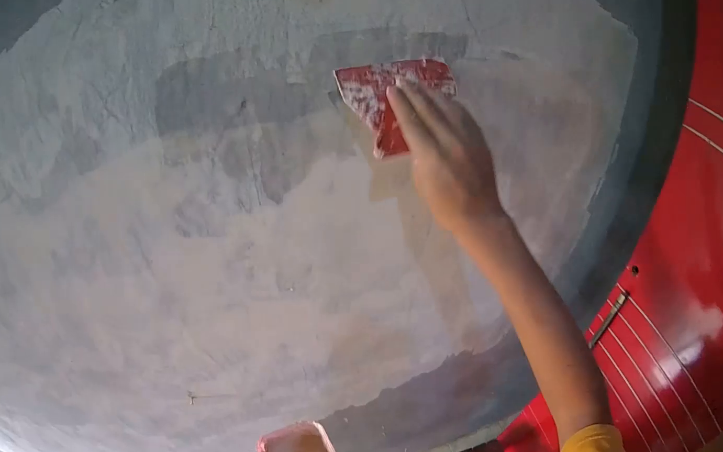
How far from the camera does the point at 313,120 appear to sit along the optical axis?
32.8 cm

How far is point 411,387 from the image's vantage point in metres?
0.736

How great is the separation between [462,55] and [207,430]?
87.8 centimetres

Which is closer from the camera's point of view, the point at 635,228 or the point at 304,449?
the point at 304,449

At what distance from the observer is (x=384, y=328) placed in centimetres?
55.9

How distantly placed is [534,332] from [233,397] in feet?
1.838

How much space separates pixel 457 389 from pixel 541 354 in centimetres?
70.3

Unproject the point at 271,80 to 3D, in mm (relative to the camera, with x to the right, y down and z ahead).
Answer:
(-87, -148, 290)

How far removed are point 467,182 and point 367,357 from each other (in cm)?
44.3

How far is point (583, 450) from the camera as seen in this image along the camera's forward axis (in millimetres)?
190

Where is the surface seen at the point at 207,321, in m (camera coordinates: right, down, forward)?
(-0.229, 0.135, 0.423)

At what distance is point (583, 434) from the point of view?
0.671 ft

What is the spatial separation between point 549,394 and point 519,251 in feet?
0.516

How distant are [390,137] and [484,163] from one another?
0.093 m

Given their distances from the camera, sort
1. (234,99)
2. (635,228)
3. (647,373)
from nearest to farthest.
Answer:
(234,99) → (647,373) → (635,228)

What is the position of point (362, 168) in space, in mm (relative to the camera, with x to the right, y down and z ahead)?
(1, -68, 377)

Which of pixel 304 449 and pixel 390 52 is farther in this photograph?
pixel 304 449

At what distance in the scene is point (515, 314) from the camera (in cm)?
28.1

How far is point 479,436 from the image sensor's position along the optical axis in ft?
4.267

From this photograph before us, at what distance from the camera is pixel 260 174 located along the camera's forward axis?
0.339m

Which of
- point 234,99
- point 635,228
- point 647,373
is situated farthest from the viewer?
point 635,228

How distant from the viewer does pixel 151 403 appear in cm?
48.3

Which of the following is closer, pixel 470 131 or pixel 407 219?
pixel 470 131
